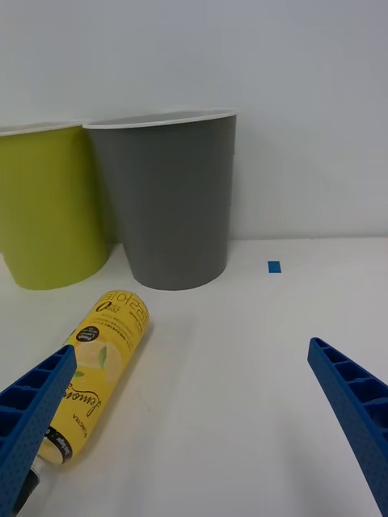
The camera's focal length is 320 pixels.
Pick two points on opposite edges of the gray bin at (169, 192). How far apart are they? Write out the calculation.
Actual span ~ 28.0 cm
Opposite edges: (159, 115), (178, 289)
Span in pixels = sqrt((178 - 159)**2 + (289 - 115)**2) = 175 px
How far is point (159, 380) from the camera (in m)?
0.32
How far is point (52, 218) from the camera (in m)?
0.44
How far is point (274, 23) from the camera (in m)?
0.44
